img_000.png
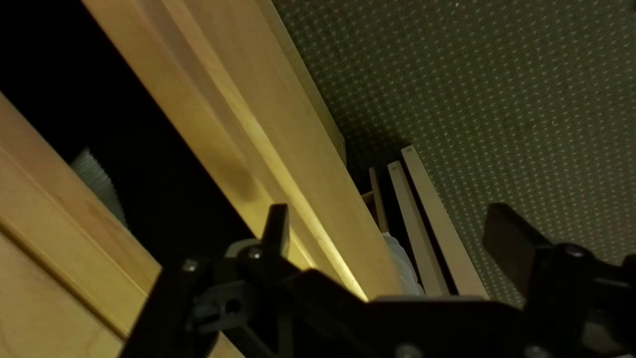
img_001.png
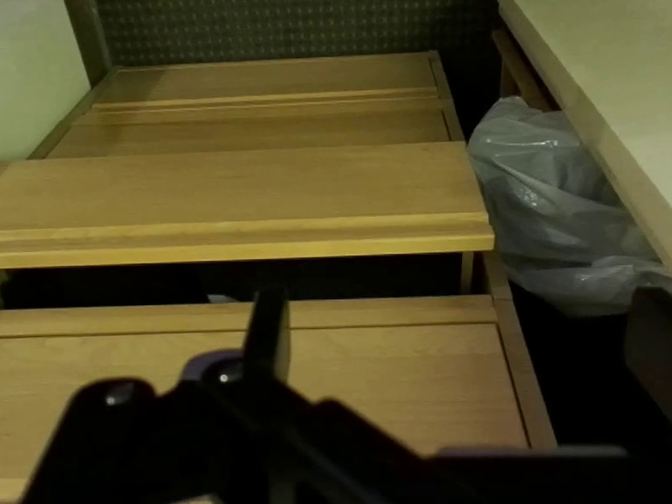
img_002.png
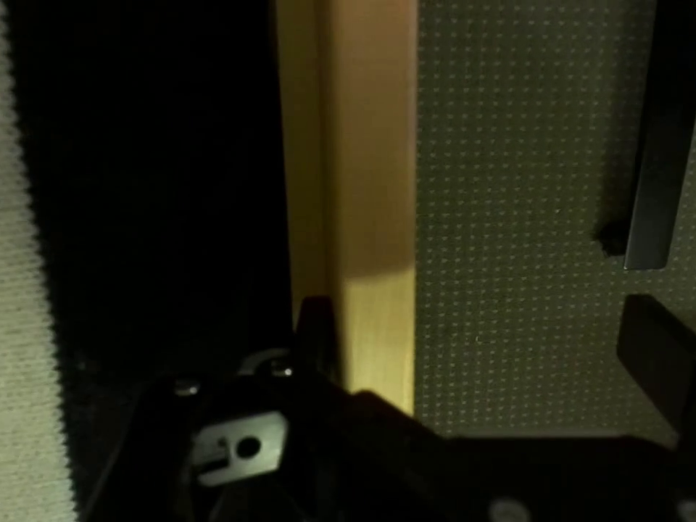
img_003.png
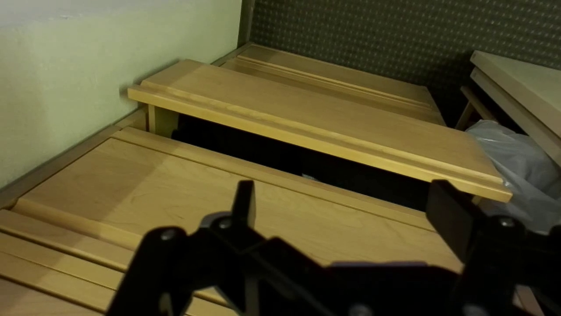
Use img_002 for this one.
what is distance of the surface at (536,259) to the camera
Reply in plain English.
The surface at (536,259) sits about 89.9 cm away.
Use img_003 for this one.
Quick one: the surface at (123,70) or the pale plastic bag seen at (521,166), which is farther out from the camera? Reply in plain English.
The pale plastic bag seen at (521,166) is further.
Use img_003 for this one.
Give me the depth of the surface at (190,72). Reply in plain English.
61.3 cm.
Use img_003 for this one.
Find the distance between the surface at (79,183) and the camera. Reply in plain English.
40.4 cm, roughly.
